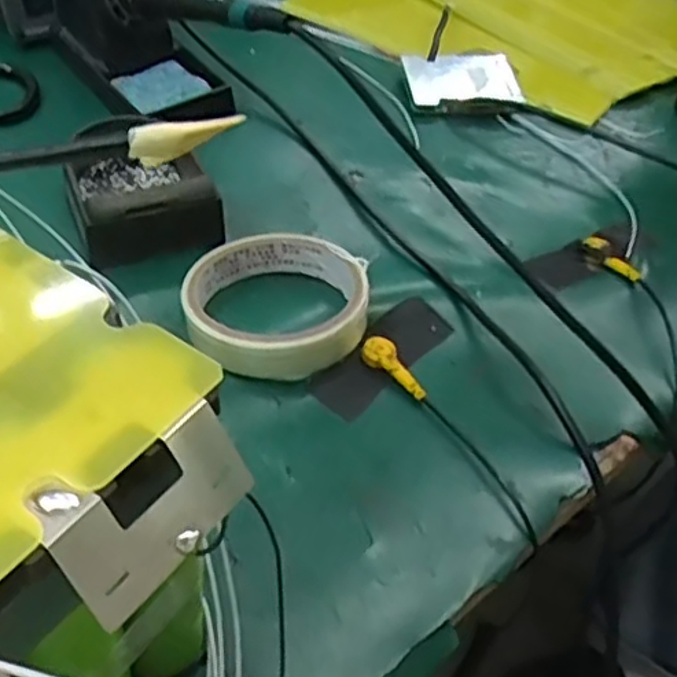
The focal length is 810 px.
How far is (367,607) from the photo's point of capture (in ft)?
1.023

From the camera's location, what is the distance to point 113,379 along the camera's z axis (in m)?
0.192

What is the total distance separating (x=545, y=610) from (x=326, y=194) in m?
0.710

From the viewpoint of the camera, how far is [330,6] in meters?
0.800

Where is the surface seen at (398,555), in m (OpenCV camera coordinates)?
(0.024, 0.086, 0.329)

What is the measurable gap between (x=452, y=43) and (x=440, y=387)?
0.448 m

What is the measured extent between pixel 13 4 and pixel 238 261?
31.3 centimetres

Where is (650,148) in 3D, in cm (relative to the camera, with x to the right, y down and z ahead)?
(20.3, -12.4, 54.1)

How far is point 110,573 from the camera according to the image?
170 millimetres

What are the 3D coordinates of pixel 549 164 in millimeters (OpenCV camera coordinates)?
(140, -116, 547)

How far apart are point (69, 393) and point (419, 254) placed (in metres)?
0.290

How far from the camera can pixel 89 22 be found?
0.524m

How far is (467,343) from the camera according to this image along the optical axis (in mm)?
411

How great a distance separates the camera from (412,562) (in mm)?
327

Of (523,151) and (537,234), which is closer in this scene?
(537,234)

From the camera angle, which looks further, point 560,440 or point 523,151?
point 523,151

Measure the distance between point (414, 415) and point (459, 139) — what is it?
0.841 ft

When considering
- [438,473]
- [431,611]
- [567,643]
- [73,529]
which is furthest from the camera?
[567,643]

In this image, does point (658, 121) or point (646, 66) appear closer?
point (658, 121)

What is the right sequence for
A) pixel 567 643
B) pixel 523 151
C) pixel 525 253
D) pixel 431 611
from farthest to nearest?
pixel 567 643, pixel 523 151, pixel 525 253, pixel 431 611

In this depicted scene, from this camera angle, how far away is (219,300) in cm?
42.4

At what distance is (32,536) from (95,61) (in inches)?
18.18

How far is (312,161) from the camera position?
50.7 cm
